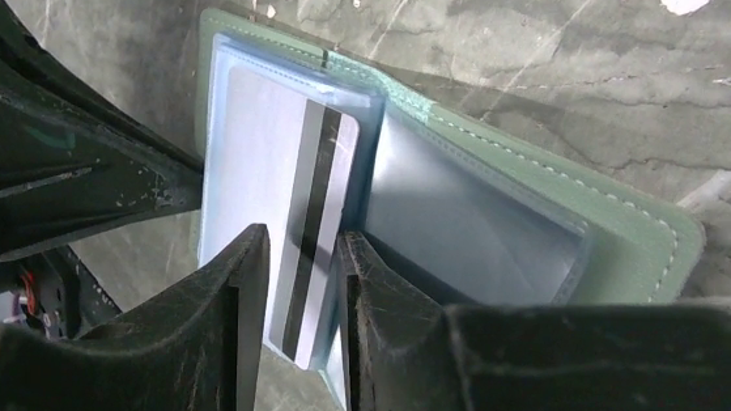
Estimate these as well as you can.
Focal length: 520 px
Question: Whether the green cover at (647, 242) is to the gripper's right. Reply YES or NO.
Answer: YES

